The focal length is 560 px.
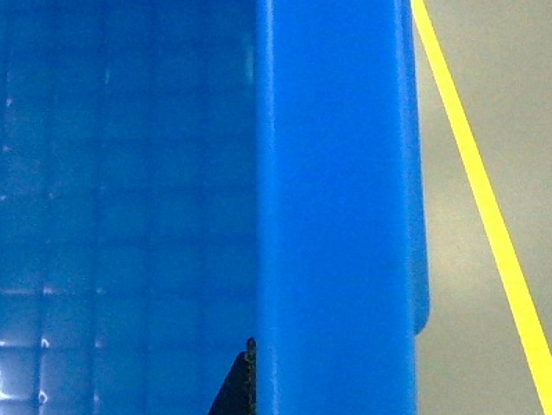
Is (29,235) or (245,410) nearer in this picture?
(245,410)

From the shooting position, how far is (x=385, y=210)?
0.065 meters

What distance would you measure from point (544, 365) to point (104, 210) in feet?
4.108

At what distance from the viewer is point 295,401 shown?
0.061m

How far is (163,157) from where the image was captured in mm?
220

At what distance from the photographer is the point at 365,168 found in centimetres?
6.6

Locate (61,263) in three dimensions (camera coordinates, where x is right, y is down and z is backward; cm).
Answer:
(-8.6, 2.3, -21.6)

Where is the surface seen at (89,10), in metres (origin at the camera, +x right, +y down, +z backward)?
(-0.080, -0.084, -0.235)

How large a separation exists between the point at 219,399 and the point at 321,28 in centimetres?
5.3

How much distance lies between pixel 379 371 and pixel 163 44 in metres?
0.198

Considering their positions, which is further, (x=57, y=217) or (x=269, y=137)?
(x=57, y=217)

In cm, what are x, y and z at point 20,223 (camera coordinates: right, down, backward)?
(-10.6, 0.7, -22.0)

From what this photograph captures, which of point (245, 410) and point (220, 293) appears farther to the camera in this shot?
point (220, 293)

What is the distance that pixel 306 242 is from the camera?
6.4 cm

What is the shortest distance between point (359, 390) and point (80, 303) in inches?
6.86

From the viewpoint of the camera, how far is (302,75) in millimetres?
68

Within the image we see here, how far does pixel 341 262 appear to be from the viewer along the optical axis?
64 millimetres

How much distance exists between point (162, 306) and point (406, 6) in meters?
0.162

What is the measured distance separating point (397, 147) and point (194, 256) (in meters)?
0.156

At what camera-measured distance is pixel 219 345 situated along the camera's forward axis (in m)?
0.209

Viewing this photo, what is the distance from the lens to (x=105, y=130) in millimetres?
226
